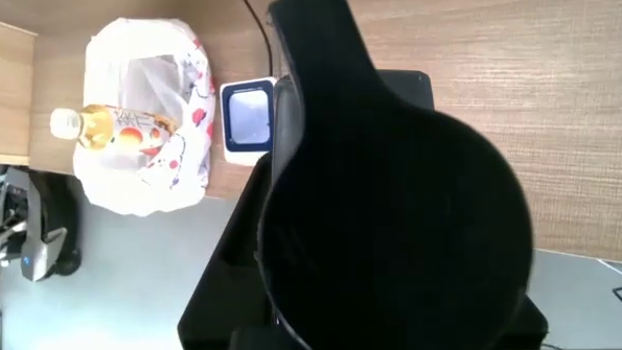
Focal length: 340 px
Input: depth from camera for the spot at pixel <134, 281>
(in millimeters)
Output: Looks like 1638 mm.
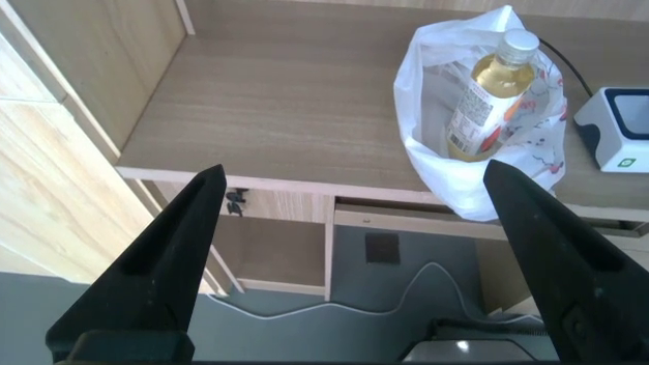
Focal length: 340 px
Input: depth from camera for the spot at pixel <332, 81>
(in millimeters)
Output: Looks like 587 mm.
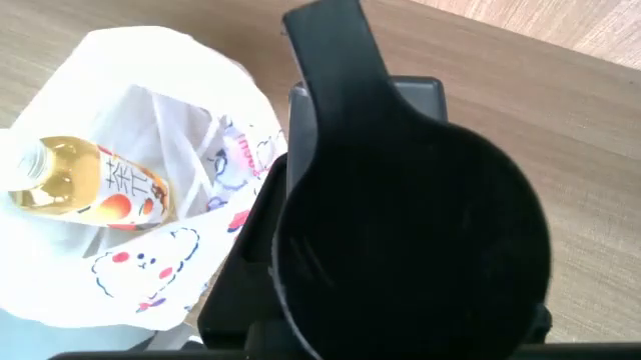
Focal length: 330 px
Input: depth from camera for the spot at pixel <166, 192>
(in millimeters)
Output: Looks like 371 mm.
